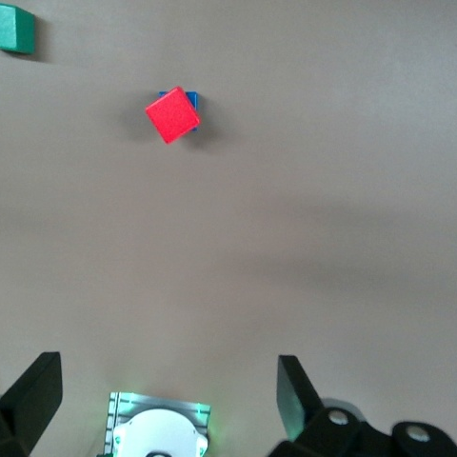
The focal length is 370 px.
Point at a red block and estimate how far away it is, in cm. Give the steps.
Location: (172, 114)
Edge pixels: (161, 97), (185, 134)
Size in pixels = sqrt((185 - 161)^2 + (134 - 97)^2) = 44 px
Actual size ≈ 5.1 cm
Depth = focal length * actual size / size in pixels = 370 * 5.1 / 44 = 42.9 cm
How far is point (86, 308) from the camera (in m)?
0.636
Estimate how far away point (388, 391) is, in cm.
68.5
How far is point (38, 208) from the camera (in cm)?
57.7
